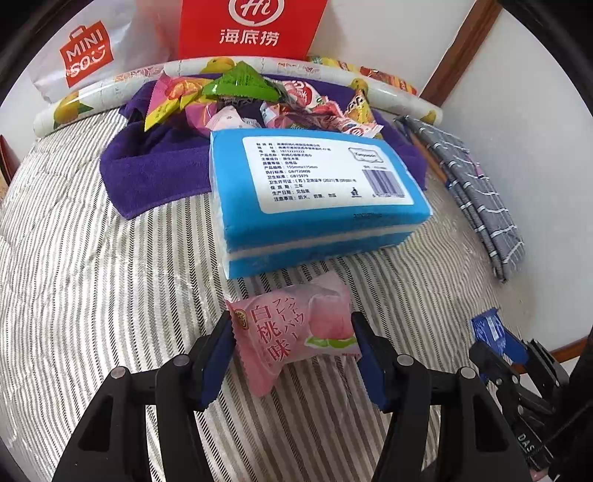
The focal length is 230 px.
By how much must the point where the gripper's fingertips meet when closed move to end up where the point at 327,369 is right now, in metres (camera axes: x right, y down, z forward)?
(0.023, 0.039, 0.007)

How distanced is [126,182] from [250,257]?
11.7cm

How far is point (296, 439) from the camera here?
0.364ft

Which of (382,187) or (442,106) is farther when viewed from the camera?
(442,106)

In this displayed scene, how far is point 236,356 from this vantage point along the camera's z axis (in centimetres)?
12.7

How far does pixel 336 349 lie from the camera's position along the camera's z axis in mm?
114

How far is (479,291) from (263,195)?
0.28 meters

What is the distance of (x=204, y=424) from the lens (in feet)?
0.34

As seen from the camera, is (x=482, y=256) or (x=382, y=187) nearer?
(x=382, y=187)

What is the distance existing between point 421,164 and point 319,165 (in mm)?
206

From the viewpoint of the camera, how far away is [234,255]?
4.65 inches

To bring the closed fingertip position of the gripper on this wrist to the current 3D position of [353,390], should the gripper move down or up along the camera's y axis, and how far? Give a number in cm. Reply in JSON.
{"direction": "down", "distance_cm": 5.6}

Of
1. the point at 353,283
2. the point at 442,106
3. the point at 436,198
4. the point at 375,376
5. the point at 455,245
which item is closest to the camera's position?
the point at 375,376

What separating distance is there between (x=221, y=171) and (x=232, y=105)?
0.13 meters

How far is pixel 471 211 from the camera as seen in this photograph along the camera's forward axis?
0.880ft

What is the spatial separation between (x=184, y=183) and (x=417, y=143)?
0.39m

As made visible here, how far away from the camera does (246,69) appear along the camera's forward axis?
16.6 cm

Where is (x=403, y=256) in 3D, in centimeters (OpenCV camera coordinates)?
(10.6, -0.2, 20.1)

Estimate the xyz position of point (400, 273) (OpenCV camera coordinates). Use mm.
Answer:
(96, 13, 189)

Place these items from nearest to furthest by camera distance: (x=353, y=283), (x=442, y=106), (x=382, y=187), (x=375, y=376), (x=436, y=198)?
1. (x=375, y=376)
2. (x=382, y=187)
3. (x=353, y=283)
4. (x=436, y=198)
5. (x=442, y=106)

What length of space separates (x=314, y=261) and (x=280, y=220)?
0.208ft

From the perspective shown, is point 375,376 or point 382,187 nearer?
point 375,376

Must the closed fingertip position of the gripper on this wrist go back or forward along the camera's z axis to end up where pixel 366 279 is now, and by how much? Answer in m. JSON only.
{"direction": "forward", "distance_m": 0.045}

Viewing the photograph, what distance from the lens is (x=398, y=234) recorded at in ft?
0.57

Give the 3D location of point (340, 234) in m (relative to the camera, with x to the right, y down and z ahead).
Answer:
(0.030, -0.015, 0.141)

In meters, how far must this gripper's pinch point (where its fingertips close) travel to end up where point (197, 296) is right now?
0.06

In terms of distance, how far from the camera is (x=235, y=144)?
0.13 meters
